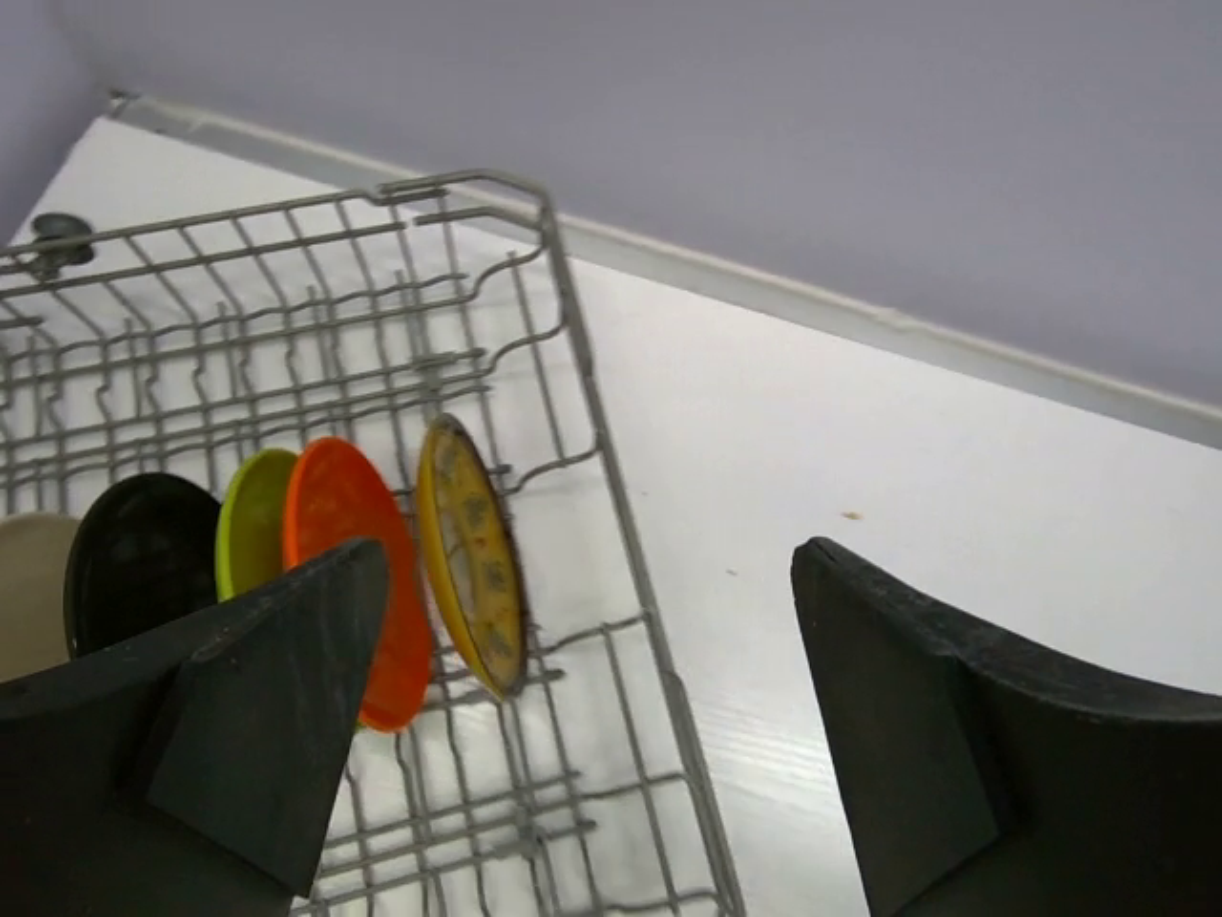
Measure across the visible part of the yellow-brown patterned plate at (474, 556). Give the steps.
Real span ≈ 14.1 cm
Opposite edges: (433, 421), (507, 694)
Apparent span = √((507 − 433)² + (694 − 421)²) = 283 px
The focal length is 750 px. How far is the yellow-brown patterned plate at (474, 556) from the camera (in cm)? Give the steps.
Depth = focal length × real span ÷ apparent span = 750 × 14.1 ÷ 283 = 37.4 cm
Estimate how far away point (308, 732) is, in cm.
11.4
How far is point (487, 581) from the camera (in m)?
0.40
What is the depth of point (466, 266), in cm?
51.9
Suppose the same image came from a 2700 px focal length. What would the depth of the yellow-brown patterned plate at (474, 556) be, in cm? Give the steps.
Depth = focal length × real span ÷ apparent span = 2700 × 14.1 ÷ 283 = 134.5 cm
